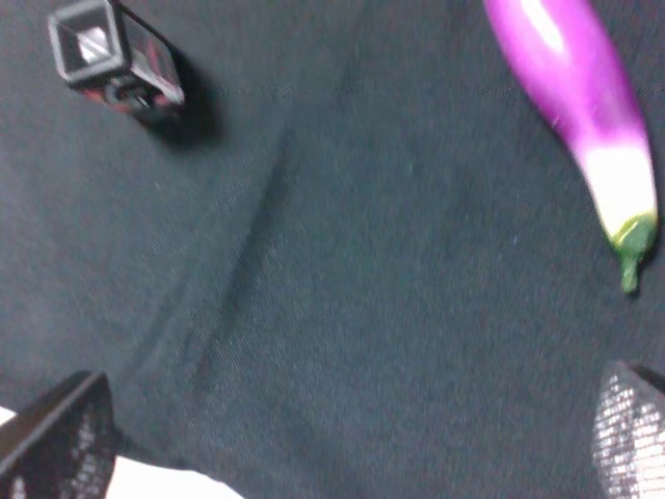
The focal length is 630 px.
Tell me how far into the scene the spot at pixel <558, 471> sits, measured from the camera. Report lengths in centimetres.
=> The camera is 37.1 centimetres from the spot at pixel <558, 471>.
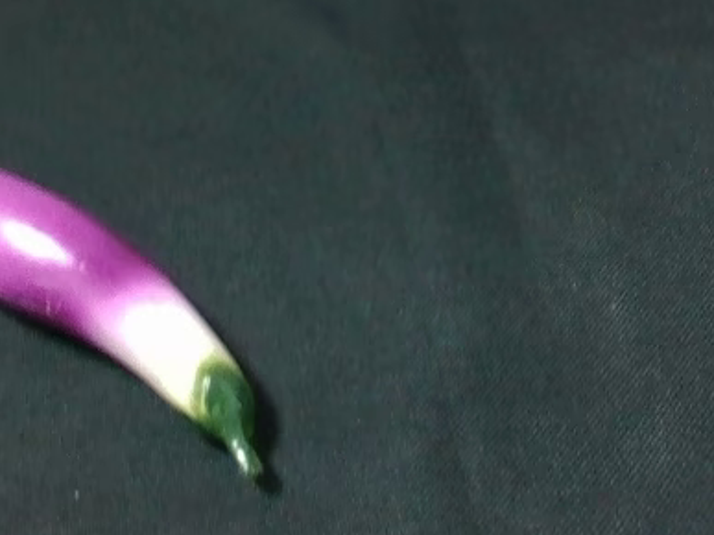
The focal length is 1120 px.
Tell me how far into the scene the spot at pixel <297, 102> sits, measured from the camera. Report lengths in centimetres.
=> The camera is 53.8 centimetres from the spot at pixel <297, 102>.
